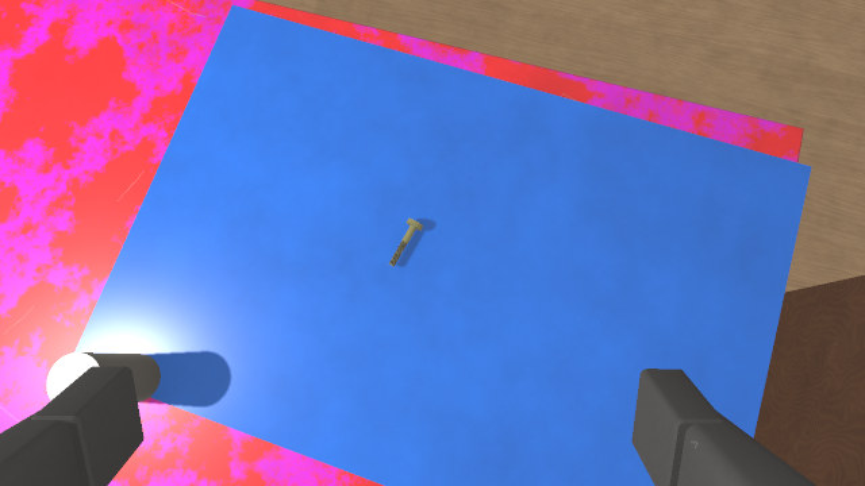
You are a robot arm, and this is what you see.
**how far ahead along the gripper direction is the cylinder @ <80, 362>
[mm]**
approx. 191 mm

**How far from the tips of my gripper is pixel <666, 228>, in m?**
approx. 0.331 m

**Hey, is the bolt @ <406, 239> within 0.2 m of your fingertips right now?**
no

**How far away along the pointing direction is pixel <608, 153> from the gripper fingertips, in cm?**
approx. 30.9 cm

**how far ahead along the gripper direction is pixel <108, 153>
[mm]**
approx. 329 mm

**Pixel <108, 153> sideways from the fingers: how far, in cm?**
left 24.3 cm

